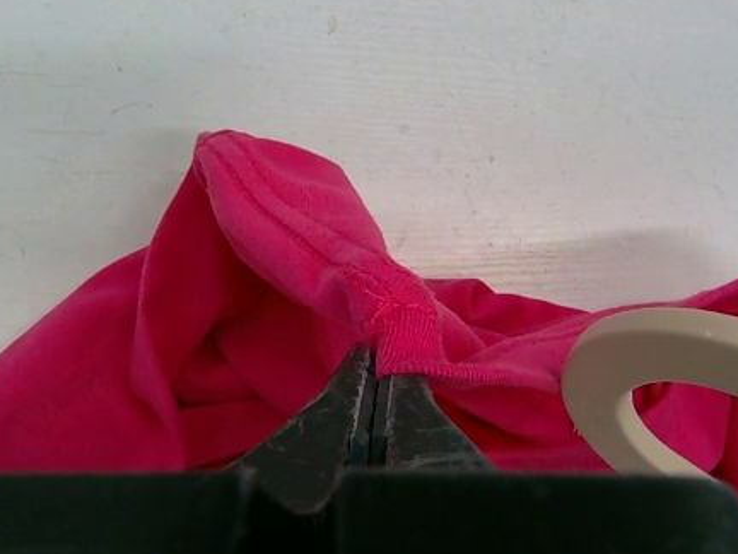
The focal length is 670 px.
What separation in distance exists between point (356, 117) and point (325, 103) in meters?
0.014

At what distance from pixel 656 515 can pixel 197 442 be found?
22.1cm

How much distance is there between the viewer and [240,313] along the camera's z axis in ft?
0.794

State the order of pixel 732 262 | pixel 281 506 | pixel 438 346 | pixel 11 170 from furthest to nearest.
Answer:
pixel 732 262
pixel 11 170
pixel 438 346
pixel 281 506

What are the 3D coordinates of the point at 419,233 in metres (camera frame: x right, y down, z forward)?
(0.022, -0.019, 0.288)

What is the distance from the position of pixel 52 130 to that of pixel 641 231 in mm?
255

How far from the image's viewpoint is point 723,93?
12.66 inches

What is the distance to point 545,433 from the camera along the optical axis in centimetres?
20.1

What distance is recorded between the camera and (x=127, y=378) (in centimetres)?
23.3

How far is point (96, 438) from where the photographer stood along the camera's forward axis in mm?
225

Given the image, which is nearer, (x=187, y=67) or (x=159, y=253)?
(x=159, y=253)

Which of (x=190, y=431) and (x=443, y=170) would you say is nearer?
(x=190, y=431)

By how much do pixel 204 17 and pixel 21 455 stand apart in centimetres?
18.1

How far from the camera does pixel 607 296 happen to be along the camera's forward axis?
0.299 m

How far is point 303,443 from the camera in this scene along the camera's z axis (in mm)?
90

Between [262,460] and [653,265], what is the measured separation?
266mm

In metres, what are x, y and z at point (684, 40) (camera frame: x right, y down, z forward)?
(0.156, -0.117, 0.321)

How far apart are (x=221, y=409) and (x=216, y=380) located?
0.010 meters

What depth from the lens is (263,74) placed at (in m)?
0.284

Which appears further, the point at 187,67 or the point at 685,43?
the point at 685,43

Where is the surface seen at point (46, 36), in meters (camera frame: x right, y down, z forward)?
(-0.126, -0.095, 0.271)

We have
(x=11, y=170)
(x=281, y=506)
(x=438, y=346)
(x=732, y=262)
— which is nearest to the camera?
(x=281, y=506)

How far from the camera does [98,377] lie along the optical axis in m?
0.230
